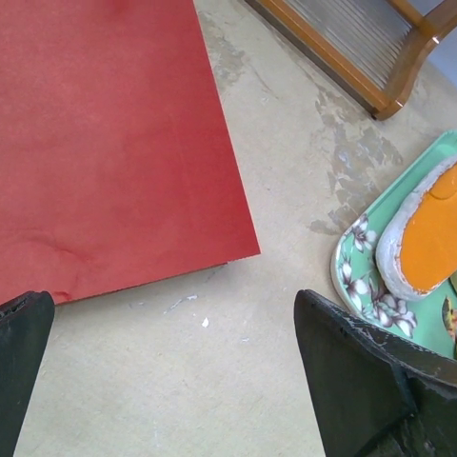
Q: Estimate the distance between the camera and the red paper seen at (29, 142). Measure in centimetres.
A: 25.0
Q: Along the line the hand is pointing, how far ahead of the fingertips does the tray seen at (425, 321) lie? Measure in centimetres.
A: 12.2
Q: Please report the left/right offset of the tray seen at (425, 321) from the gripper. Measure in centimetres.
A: right 23.9
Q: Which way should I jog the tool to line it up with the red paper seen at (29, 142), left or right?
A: left
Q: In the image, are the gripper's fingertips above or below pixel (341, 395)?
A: above
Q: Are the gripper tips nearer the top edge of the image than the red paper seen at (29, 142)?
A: no
